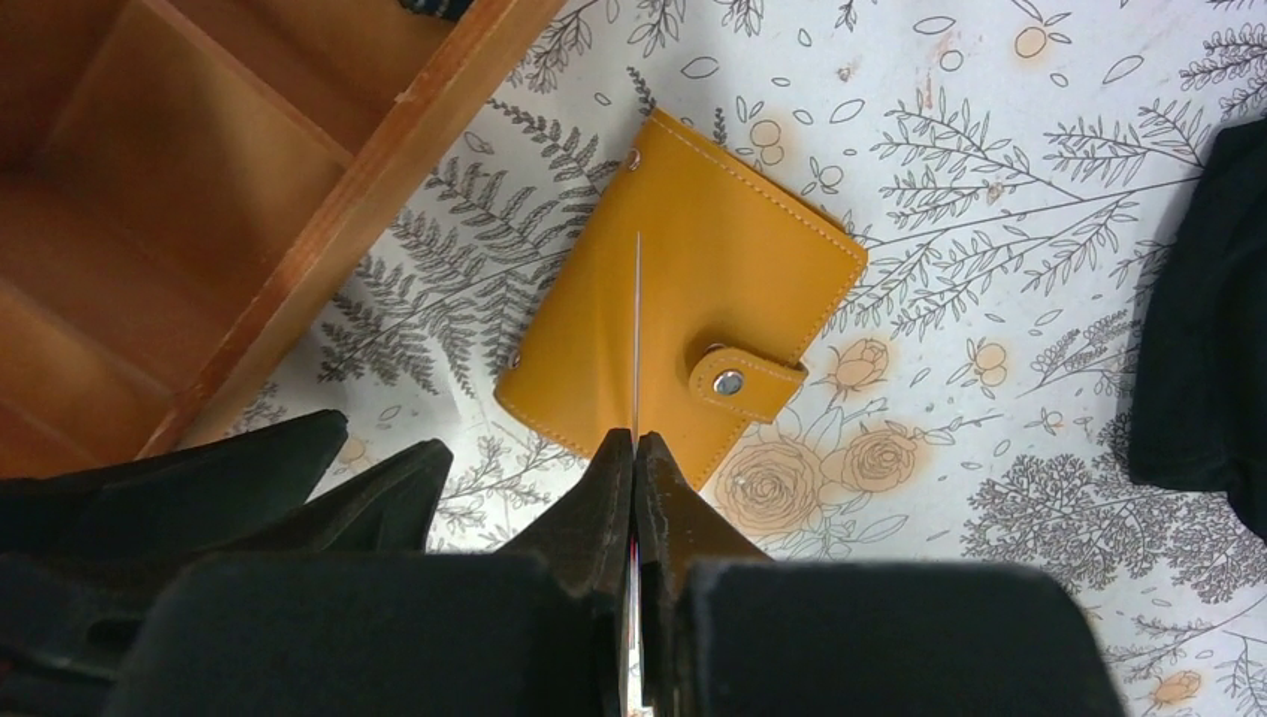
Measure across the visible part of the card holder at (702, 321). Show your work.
True size: about 8.2 cm
Opposite edges: (570, 255), (800, 385)
Size in pixels = sqrt((800 - 570)^2 + (385 - 255)^2) = 264 px
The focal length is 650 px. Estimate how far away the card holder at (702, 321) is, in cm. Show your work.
Distance = focal length * true size / size in pixels = 650 * 8.2 / 264 = 20.2 cm
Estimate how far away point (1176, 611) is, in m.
0.26
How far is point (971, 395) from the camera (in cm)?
22.6
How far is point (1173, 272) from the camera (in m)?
0.20
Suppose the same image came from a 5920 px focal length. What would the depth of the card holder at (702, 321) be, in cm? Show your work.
Distance = focal length * true size / size in pixels = 5920 * 8.2 / 264 = 183.9 cm
